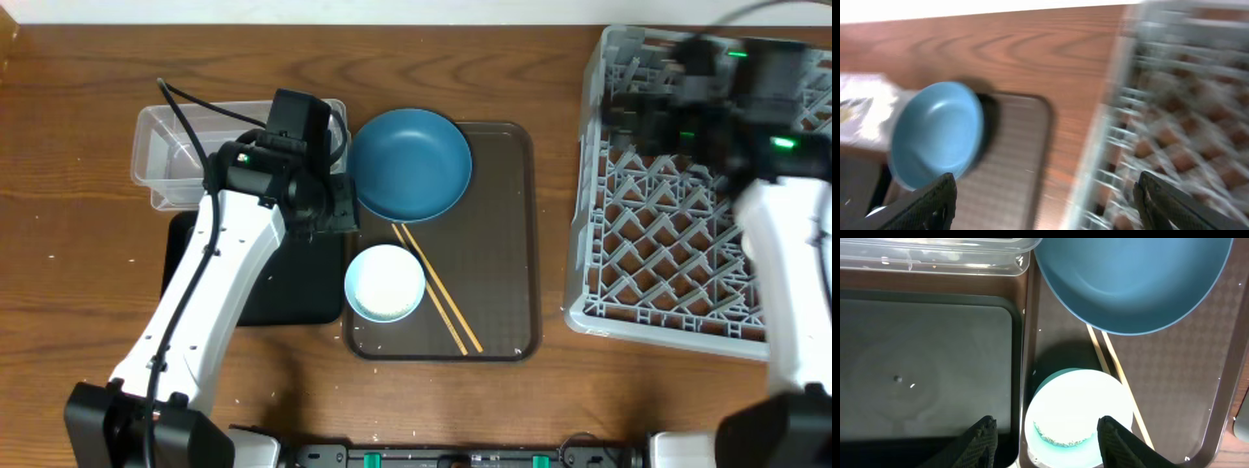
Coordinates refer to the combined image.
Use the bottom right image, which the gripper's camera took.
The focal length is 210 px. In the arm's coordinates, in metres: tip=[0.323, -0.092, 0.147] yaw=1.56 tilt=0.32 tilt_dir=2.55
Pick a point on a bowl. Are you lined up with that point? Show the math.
Bowl: pixel (1077, 410)
Going straight down, the gripper lands at: (1021, 358)
Offset right in the image ~ 0.069 m
Offset up in the image ~ -0.072 m
Image right, in the arm's axes = (cos(yaw), sin(yaw)) = (cos(1.56), sin(1.56)) = (0.011, 1.000)
Image up, in the arm's axes = (-sin(yaw), cos(yaw)) = (-1.000, 0.011)
Move = offset right * image right + offset up * image up = 0.069 * (0.011, 1.000) + (-0.072) * (-1.000, 0.011) = (0.073, 0.068) m
Target = tip + move = (0.323, -0.092) + (0.073, 0.068) = (0.396, -0.024) m
Length of the move = sqrt(0.073**2 + 0.068**2) = 0.100 m
Lined up (within 0.02 m)? 0.100 >= 0.02, so no
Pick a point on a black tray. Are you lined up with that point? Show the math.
Black tray: pixel (910, 386)
Going straight down, the gripper lands at: (1021, 358)
Offset right in the image ~ -0.124 m
Offset up in the image ~ -0.030 m
Image right, in the arm's axes = (cos(yaw), sin(yaw)) = (cos(1.56), sin(1.56)) = (0.011, 1.000)
Image up, in the arm's axes = (-sin(yaw), cos(yaw)) = (-1.000, 0.011)
Move = offset right * image right + offset up * image up = -0.124 * (0.011, 1.000) + (-0.030) * (-1.000, 0.011) = (0.029, -0.124) m
Target = tip + move = (0.323, -0.092) + (0.029, -0.124) = (0.352, -0.216) m
Length of the move = sqrt(0.029**2 + (-0.124)**2) = 0.127 m
Lined up (within 0.02 m)? 0.127 >= 0.02, so no
